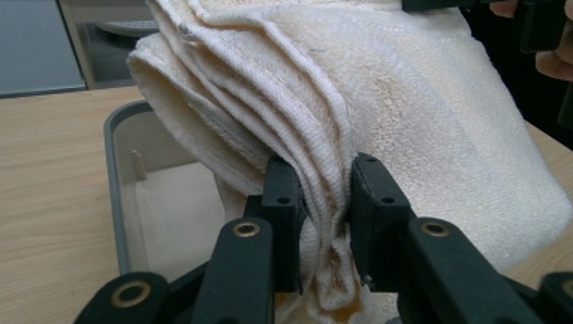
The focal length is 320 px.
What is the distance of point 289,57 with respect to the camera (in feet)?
0.32

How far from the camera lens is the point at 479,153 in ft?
0.44

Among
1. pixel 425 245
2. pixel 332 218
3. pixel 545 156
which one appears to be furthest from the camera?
pixel 545 156

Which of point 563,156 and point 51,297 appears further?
point 563,156

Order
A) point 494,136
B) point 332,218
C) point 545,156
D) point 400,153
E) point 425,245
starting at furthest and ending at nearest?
1. point 545,156
2. point 494,136
3. point 400,153
4. point 332,218
5. point 425,245

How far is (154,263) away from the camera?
28.4 centimetres

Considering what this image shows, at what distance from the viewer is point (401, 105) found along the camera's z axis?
11.6cm

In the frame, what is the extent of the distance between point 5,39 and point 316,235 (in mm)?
1451

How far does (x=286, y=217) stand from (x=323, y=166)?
23mm

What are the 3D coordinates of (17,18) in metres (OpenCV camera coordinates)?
(-0.896, -0.478, 1.068)

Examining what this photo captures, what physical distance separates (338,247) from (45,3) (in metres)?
1.41

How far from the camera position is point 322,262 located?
3.74 inches

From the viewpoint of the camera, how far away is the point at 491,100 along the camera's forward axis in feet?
0.55

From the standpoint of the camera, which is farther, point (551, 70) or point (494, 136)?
point (551, 70)

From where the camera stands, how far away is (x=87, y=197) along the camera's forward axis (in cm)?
32.7

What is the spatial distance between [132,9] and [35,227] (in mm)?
1201

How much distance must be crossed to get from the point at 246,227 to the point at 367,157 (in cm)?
4.5

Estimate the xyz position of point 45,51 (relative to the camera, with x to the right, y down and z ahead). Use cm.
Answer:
(-87.7, -40.3, 116.8)

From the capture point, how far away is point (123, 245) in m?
0.20

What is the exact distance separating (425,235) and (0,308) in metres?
0.32

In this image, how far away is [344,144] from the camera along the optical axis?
0.311 ft

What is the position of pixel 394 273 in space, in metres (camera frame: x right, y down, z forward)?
(0.026, 0.028, 0.079)

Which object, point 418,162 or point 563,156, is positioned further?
point 563,156
